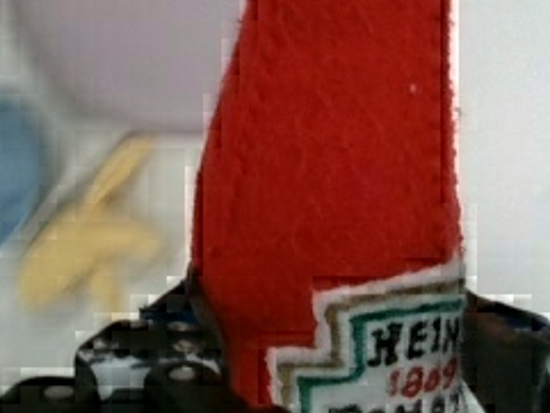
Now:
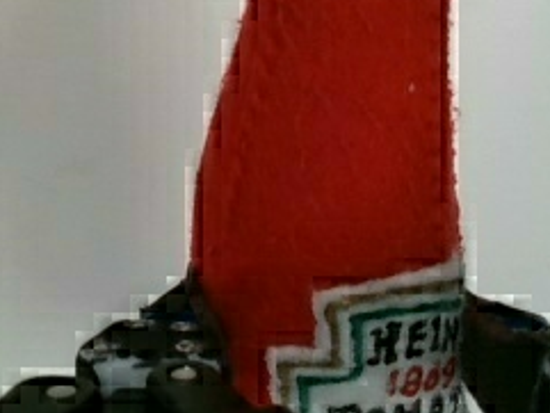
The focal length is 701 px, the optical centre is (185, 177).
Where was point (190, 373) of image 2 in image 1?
on the gripper
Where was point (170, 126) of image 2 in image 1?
out of view
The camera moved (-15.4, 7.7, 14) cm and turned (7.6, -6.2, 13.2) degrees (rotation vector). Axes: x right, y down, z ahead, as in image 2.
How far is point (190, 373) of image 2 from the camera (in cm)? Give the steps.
Match in image 1: it moves with the camera, so can't triangulate
Depth by eye ≈ 10.9 cm
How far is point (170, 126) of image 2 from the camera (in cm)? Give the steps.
Match in image 1: out of view, so can't triangulate
Depth by eye ≈ 31.2 cm
